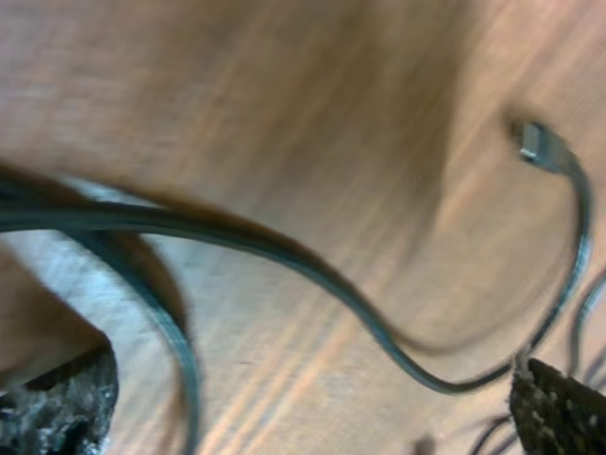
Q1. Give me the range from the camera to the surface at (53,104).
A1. approx. 2.6 inches

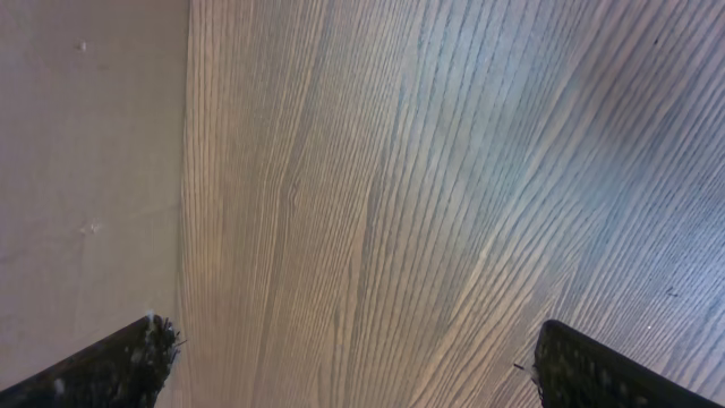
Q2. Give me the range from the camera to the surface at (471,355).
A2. approx. 14.7 inches

